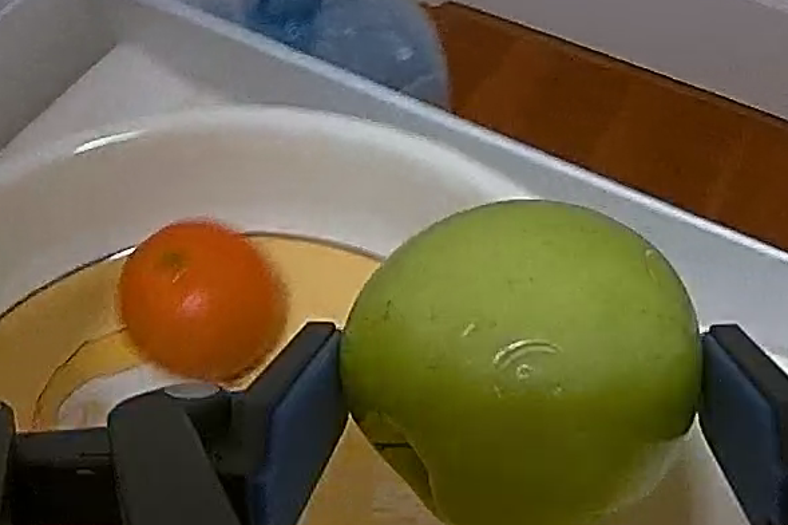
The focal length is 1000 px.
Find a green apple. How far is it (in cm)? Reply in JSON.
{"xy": [519, 362], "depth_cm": 11.6}
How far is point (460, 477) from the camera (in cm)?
11.7
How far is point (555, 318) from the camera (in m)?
0.119
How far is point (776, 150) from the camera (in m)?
1.311
